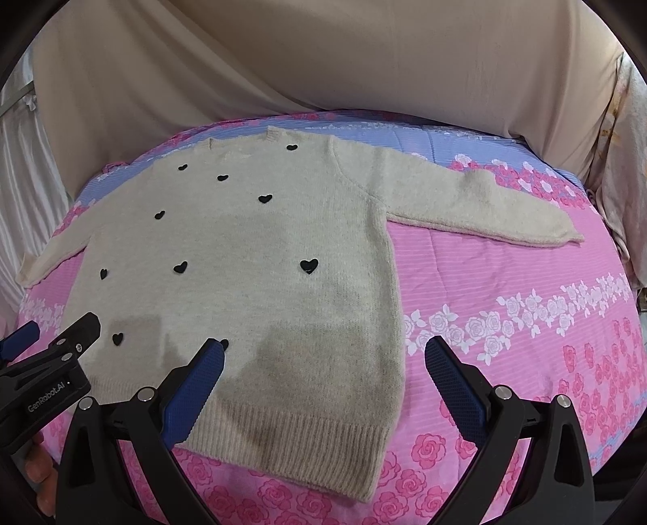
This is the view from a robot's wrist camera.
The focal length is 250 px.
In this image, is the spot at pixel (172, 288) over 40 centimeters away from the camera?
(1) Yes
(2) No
(2) No

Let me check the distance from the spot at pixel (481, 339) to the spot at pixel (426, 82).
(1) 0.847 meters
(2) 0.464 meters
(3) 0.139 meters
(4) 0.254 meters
(2) 0.464 meters

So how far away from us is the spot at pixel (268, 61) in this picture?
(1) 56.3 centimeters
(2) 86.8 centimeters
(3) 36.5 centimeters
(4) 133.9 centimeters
(3) 36.5 centimeters

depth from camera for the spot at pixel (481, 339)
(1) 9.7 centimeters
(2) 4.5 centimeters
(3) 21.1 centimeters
(3) 21.1 centimeters

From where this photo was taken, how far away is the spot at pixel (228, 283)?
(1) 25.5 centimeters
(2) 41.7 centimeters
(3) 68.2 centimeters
(1) 25.5 centimeters

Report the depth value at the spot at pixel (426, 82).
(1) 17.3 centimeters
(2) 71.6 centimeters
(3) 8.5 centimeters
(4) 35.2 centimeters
(4) 35.2 centimeters

